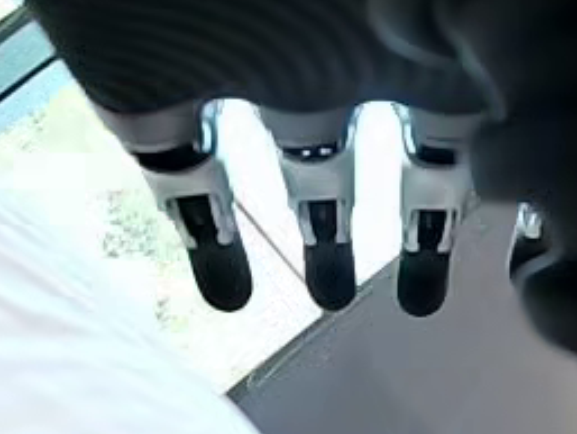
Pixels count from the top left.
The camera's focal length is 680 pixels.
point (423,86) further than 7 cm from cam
yes
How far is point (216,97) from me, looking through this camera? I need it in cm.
9.6 cm
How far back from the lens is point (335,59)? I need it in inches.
3.5 in
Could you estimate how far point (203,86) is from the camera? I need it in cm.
9.4 cm
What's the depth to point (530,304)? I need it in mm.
67 mm
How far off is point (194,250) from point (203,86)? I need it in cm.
8.9 cm
